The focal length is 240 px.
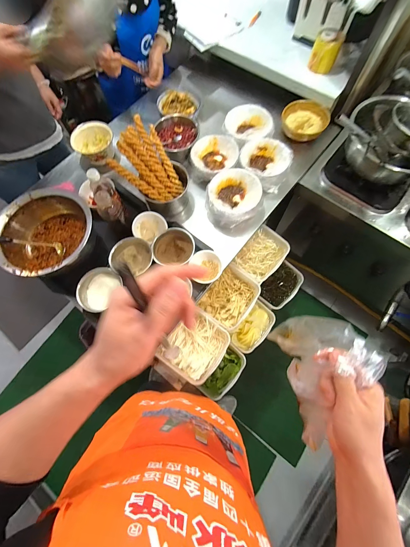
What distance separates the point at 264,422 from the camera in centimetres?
134.2

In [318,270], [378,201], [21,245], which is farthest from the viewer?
[318,270]

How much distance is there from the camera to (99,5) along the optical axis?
1.381 ft

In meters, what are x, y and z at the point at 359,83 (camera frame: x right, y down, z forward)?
(0.559, -0.689, 0.865)

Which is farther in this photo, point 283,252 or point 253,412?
point 253,412

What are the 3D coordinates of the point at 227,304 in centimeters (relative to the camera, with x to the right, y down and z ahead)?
(7.9, 11.0, 85.2)

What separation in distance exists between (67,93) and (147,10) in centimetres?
99.9

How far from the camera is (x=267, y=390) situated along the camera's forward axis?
1.37 m

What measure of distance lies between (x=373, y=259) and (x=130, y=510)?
1436 mm

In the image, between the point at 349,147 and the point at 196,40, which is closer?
the point at 349,147

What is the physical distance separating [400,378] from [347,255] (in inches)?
25.88

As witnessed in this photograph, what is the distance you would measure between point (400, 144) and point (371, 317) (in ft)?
2.93

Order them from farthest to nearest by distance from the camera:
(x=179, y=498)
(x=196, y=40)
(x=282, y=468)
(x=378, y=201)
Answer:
(x=282, y=468) > (x=196, y=40) > (x=378, y=201) > (x=179, y=498)

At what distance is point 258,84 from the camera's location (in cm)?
107.6

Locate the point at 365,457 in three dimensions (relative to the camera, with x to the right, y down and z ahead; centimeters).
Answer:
(18.5, 21.3, 27.5)

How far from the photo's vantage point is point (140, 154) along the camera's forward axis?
0.77 m

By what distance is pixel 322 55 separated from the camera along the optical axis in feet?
2.88

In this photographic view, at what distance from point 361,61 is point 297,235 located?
0.82m

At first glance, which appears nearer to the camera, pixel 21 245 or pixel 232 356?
pixel 21 245

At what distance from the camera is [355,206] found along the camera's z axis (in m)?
0.91

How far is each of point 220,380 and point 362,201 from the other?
0.85 m

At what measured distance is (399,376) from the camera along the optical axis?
1171 mm

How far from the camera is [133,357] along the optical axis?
0.737 feet
